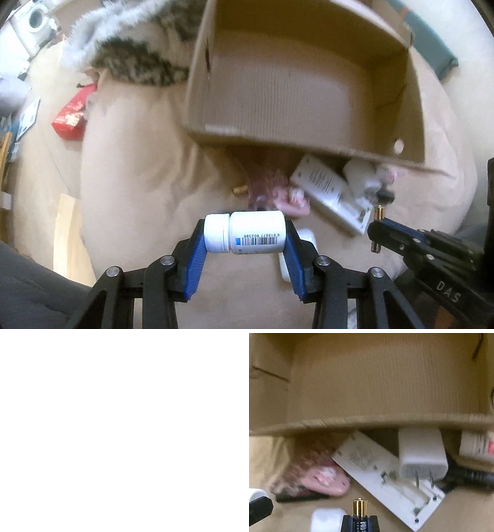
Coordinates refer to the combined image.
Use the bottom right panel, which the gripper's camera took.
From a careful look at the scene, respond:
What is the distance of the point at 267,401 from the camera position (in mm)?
233

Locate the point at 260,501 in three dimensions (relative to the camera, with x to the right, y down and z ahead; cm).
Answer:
(-10.1, 5.7, 13.0)

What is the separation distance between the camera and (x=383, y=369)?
0.761ft

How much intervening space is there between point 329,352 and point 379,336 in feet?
0.265

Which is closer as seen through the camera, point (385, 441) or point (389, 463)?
point (389, 463)

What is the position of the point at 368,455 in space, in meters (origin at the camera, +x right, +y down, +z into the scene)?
(-0.004, 0.025, 0.193)

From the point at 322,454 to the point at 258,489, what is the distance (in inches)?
3.69

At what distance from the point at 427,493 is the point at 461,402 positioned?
0.381 feet

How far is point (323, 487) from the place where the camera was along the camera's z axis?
0.184 meters

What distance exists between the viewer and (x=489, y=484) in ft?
0.470

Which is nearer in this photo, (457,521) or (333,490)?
(457,521)

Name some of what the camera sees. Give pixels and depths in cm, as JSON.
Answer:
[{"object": "battery", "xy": [359, 529], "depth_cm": 10.0}]

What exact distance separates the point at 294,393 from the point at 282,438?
78 mm

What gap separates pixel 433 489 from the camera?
157 millimetres

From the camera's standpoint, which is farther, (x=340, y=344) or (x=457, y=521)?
(x=340, y=344)

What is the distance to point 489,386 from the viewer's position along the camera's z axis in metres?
0.134

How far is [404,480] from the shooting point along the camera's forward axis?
0.169m

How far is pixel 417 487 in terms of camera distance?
0.531ft
